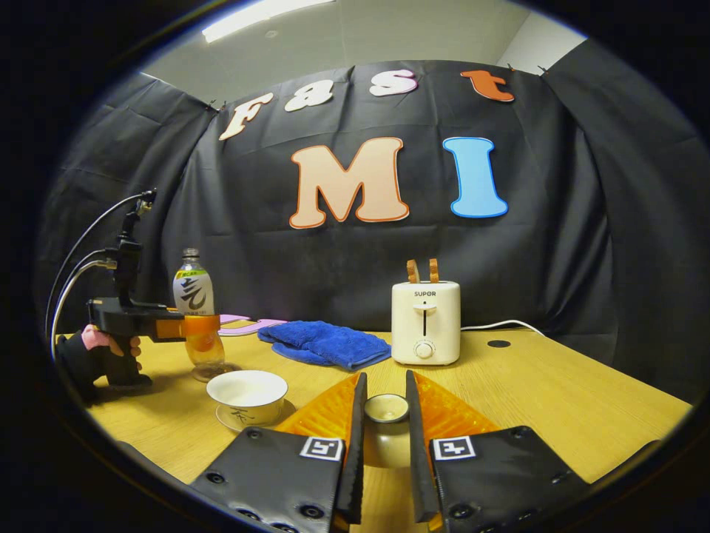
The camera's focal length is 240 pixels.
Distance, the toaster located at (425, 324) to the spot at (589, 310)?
19.9 in
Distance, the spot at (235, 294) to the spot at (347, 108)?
36.9 in
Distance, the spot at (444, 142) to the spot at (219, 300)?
42.6 in
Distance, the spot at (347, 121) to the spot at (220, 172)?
24.6 in
